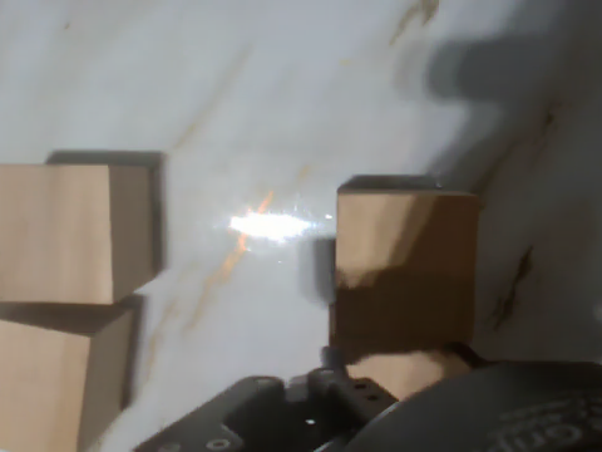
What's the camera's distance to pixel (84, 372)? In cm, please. 25 centimetres
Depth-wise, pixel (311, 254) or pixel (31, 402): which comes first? Pixel (31, 402)
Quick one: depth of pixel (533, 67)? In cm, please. 28 centimetres
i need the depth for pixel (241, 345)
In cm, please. 31 centimetres
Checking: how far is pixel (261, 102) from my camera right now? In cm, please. 29 centimetres
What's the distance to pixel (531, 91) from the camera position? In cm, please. 28 centimetres
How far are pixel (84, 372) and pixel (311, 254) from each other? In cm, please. 12 centimetres
